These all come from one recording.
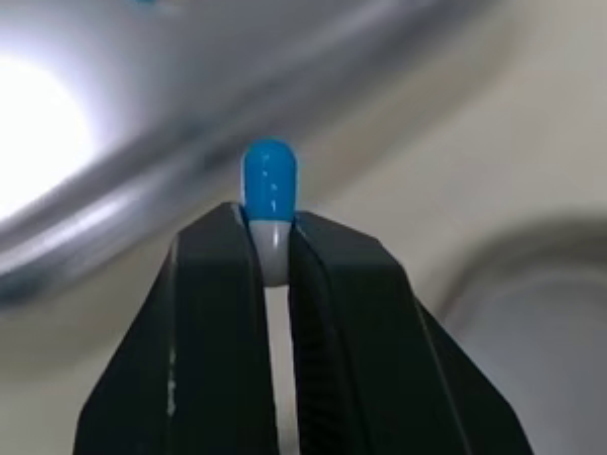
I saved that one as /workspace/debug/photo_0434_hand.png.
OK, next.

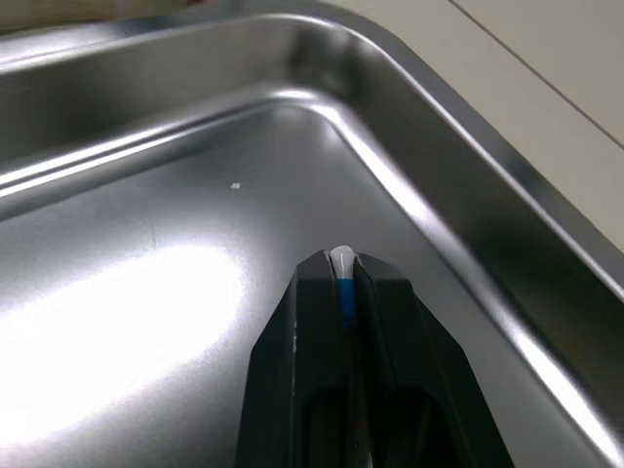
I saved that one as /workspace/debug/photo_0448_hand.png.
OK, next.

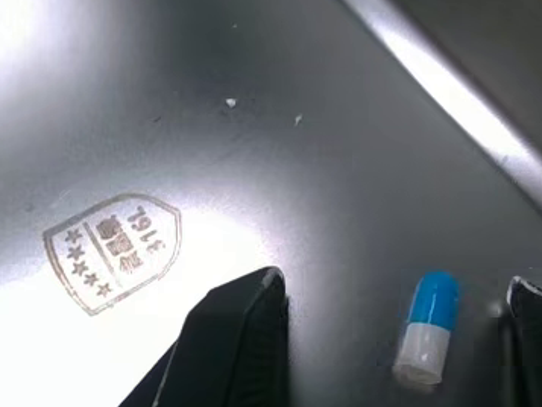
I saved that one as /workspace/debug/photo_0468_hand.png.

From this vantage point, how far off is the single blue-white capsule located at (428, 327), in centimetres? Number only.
9.8
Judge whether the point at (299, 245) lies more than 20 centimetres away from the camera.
nope
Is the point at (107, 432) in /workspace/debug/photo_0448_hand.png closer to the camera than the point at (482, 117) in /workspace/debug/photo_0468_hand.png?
yep
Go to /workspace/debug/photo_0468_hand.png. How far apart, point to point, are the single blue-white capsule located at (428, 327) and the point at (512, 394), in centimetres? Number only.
1.8
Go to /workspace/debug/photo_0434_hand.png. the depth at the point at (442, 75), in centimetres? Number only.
21.4
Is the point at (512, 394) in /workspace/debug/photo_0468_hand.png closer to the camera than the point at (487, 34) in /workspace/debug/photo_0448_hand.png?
yep
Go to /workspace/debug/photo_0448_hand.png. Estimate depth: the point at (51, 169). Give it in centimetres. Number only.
11.1
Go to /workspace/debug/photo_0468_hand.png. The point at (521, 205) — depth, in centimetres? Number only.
11.2
